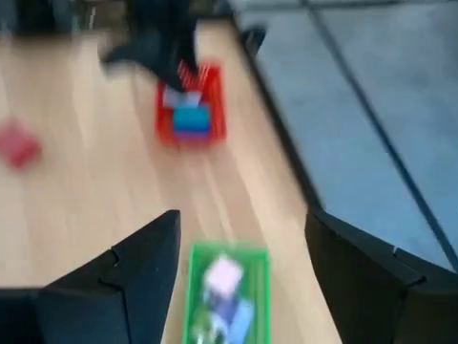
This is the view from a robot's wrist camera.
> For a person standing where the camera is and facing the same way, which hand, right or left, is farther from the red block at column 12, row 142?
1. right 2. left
1
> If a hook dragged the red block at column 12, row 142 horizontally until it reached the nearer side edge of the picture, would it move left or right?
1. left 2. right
1
